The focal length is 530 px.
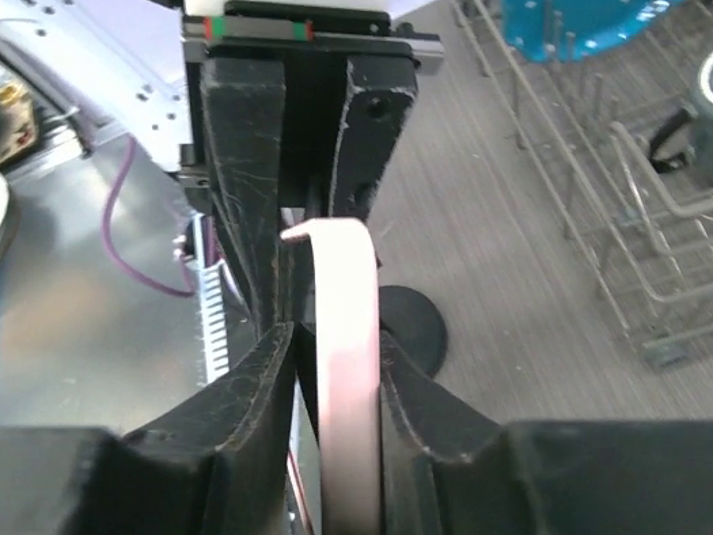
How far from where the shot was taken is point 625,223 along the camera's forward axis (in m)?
0.495

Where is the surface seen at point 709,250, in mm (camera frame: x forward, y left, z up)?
(465, -304, 15)

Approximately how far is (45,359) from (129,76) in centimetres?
38.4

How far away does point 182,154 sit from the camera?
477 mm

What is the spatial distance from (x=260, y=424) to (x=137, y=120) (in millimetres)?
449

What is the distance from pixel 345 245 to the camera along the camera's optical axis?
0.104m

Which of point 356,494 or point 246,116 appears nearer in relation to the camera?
point 356,494

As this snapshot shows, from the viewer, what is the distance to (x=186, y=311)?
1.986 ft

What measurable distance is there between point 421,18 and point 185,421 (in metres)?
0.731

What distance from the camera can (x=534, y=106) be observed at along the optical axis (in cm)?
58.7

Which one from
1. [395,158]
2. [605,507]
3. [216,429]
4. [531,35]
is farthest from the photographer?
[395,158]

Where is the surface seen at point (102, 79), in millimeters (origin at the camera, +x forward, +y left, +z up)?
(440, 215, 159)

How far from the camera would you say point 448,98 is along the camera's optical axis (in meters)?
0.629

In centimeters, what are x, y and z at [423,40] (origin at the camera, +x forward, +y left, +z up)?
(17.2, -2.1, 7.3)

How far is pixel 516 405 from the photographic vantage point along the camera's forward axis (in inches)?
17.92

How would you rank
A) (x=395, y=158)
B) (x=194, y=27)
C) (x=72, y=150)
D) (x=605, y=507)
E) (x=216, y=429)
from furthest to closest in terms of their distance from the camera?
(x=72, y=150), (x=395, y=158), (x=194, y=27), (x=216, y=429), (x=605, y=507)

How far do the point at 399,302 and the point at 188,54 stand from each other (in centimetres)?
38.4

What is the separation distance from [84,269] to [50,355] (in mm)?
118

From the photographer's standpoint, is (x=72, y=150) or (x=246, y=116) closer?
(x=246, y=116)

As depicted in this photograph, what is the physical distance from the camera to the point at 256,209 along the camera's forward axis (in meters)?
0.175

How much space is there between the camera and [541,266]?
0.504 m

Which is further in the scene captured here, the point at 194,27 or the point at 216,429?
the point at 194,27

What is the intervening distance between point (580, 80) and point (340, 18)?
1.638ft
